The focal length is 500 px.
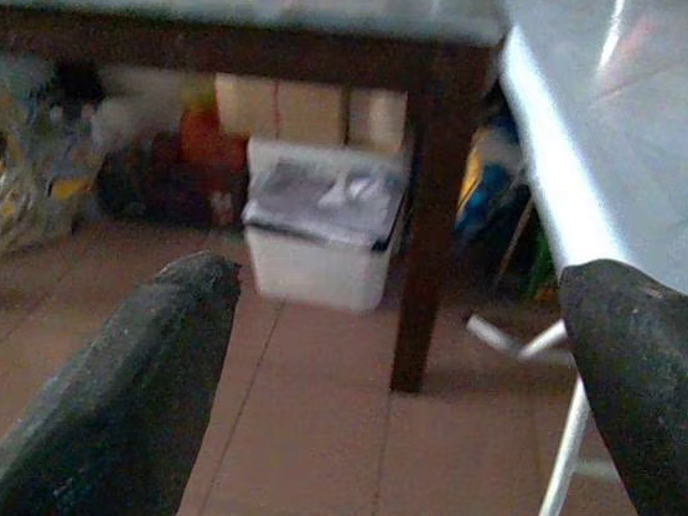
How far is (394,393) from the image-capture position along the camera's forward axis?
1012 mm

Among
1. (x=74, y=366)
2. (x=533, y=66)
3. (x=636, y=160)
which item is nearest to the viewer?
(x=74, y=366)

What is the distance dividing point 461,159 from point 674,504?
2.005ft

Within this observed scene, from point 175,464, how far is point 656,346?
7.0 centimetres

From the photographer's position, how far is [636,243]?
8.75 inches

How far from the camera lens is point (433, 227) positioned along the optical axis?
732 millimetres

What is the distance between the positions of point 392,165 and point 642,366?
110.3 cm

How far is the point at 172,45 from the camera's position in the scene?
63.1cm

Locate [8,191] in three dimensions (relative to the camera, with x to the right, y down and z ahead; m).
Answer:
(-0.846, -0.168, 1.274)

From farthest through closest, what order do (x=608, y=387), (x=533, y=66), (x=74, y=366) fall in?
(x=533, y=66) → (x=608, y=387) → (x=74, y=366)

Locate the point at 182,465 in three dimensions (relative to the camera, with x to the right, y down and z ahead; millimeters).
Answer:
(-24, 31, 77)

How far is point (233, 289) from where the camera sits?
98mm

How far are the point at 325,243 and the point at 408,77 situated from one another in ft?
1.596

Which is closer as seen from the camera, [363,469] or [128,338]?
[128,338]

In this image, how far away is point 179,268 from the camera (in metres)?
0.086

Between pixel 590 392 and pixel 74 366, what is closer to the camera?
pixel 74 366

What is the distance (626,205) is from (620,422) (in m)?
0.200

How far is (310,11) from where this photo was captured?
54.2cm

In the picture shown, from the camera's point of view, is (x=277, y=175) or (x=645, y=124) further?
(x=277, y=175)

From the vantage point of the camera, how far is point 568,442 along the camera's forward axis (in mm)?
752

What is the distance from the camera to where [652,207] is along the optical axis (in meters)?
0.246

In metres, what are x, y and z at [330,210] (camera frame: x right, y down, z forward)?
(-0.027, -0.099, 1.034)
